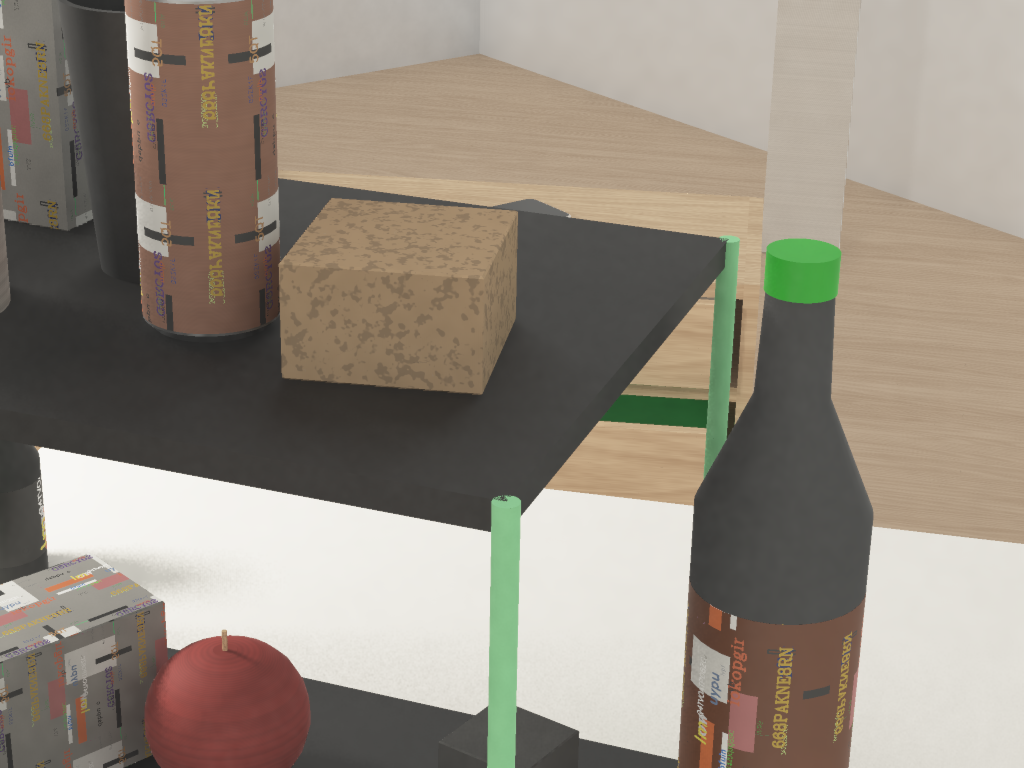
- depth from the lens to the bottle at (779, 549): 82.4 centimeters
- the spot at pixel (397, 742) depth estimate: 99.9 centimeters
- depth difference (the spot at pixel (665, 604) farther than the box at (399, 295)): 44.8 centimeters
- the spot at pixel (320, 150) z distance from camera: 407.2 centimeters
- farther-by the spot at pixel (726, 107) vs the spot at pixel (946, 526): 159.9 centimeters
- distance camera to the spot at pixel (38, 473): 114.9 centimeters
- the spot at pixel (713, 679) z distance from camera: 86.2 centimeters
